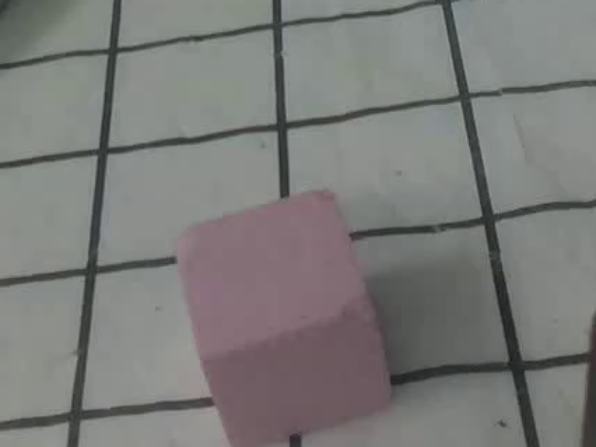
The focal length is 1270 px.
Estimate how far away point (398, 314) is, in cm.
28.1
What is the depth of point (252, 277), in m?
0.25
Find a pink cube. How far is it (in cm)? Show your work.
Position in the image: (266, 260)
Opposite edges: (249, 210), (315, 428)
Span in the image = sqrt((315 - 249)^2 + (428 - 210)^2) = 228 px
Actual span: about 4.7 cm
Distance from the camera = focal length * actual span / span in the image = 1270 * 4.7 / 228 = 26.2 cm
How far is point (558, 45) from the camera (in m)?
0.33
